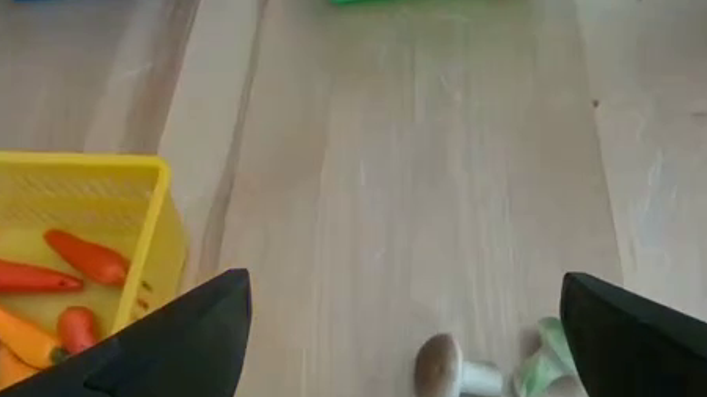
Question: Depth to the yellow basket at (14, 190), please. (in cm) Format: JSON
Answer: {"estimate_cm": 23.5}

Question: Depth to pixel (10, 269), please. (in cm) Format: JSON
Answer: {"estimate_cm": 24.0}

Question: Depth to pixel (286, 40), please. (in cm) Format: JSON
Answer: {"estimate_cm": 31.1}

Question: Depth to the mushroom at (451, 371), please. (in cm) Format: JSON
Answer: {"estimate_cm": 18.7}

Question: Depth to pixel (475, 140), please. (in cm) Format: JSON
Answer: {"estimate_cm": 26.3}

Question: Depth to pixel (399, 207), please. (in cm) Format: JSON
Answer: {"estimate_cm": 25.0}

